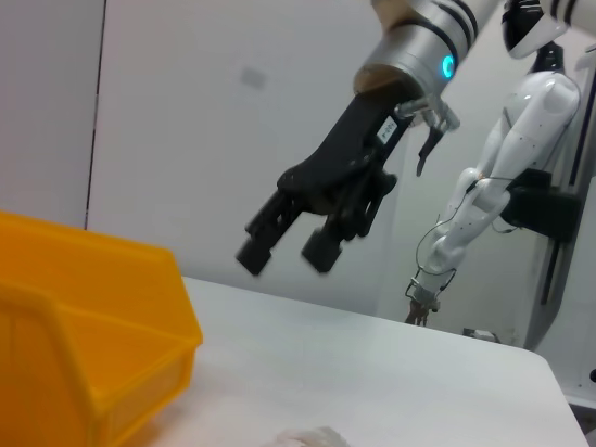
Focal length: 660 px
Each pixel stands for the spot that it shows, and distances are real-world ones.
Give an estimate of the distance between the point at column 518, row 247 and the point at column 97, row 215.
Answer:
About 210.3cm apart.
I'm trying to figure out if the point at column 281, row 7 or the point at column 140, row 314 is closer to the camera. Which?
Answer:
The point at column 140, row 314 is nearer the lens.
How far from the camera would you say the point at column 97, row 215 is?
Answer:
It's 89.3cm away.
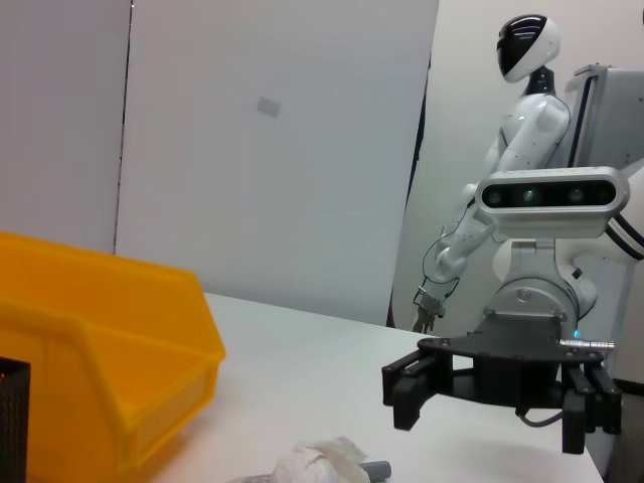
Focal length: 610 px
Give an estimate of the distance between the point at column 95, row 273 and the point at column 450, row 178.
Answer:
About 227.8cm apart.
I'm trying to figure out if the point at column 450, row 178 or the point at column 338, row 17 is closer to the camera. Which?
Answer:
The point at column 338, row 17 is nearer the lens.
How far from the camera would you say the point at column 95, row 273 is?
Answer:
It's 50.1cm away.
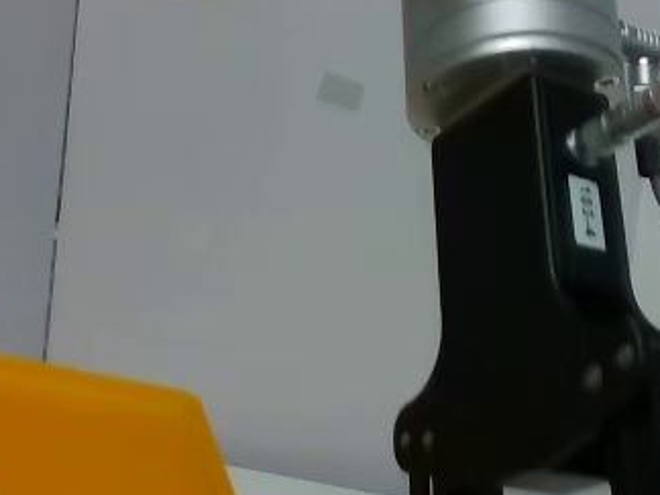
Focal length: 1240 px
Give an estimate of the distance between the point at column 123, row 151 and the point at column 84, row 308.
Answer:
About 11.9cm apart.
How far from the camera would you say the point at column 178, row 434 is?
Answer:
It's 48.4cm away.
